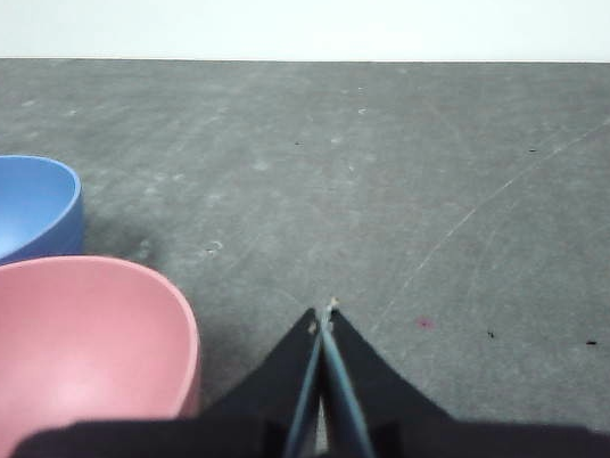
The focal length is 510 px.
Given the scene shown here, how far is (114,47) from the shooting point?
0.81 m

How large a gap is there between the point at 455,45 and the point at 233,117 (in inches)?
13.74

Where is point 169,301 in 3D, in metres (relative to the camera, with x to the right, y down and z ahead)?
(-0.060, 0.032, 0.230)

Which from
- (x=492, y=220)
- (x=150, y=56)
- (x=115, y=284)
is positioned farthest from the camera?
(x=150, y=56)

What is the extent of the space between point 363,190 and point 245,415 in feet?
1.20

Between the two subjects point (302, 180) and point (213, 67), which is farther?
point (213, 67)

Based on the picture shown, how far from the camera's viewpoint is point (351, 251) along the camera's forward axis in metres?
0.36

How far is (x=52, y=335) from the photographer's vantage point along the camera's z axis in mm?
260

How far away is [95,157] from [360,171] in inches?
10.37

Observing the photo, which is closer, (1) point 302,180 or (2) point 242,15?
(1) point 302,180

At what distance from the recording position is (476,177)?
440 millimetres

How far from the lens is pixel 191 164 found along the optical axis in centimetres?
49.2

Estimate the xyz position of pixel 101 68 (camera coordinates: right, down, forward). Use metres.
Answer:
(-0.304, -0.240, 0.780)

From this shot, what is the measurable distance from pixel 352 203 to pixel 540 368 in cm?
19.6

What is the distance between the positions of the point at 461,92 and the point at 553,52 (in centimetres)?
19.5

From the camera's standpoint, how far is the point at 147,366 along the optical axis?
0.25 meters

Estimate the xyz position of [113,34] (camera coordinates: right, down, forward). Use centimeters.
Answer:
(-29.6, -30.1, 80.4)

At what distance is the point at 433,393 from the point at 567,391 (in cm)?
6.7

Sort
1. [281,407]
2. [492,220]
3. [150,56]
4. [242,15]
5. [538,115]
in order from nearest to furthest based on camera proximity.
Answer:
1. [281,407]
2. [492,220]
3. [538,115]
4. [242,15]
5. [150,56]

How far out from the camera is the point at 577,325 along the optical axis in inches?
11.45

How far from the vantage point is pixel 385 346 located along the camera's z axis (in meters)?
0.29

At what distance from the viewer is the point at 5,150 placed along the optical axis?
541 millimetres
